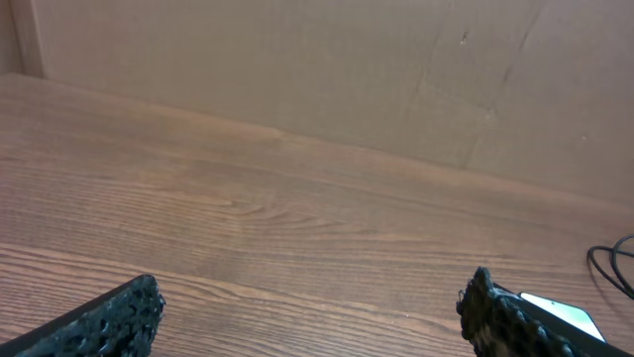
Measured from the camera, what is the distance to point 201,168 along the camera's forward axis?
0.448 metres

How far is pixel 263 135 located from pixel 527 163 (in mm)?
523

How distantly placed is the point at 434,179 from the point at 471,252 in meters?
0.186

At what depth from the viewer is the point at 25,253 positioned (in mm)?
277

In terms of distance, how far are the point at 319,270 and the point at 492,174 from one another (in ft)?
1.606

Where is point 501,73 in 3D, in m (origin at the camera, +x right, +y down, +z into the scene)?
(0.323, -0.184, 0.561)

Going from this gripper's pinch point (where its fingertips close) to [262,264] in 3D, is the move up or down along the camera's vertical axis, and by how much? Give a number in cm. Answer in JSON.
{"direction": "down", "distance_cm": 5.1}

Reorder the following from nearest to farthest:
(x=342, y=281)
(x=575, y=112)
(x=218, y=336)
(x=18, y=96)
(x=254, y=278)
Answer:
(x=218, y=336) → (x=254, y=278) → (x=342, y=281) → (x=18, y=96) → (x=575, y=112)

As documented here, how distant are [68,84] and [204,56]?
27.1 cm

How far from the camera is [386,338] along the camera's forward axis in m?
0.280

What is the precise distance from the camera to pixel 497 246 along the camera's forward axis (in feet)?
1.425

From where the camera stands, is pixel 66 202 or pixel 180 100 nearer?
pixel 66 202

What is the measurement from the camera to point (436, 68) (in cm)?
56.1

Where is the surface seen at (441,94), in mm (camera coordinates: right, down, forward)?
(224, -153, 582)

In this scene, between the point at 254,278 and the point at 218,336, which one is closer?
the point at 218,336

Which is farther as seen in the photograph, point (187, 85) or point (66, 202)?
point (187, 85)

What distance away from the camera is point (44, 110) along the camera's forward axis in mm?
496

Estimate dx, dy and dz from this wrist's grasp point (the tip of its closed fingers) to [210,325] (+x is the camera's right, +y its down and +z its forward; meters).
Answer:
(-0.085, 0.084, 0.161)

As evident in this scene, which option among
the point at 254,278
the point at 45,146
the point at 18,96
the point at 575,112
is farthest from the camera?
the point at 575,112

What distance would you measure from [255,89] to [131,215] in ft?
1.091

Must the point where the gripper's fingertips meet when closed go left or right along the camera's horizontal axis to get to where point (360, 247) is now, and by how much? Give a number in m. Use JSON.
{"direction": "right", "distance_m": 0.050}

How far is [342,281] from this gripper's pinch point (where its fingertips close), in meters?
0.242

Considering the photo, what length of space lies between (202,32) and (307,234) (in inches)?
15.89

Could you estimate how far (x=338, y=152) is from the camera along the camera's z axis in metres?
0.587

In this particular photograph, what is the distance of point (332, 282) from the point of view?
1.055 ft

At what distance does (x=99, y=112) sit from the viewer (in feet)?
1.731

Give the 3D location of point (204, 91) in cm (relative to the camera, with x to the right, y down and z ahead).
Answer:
(-21.0, -16.2, 59.5)
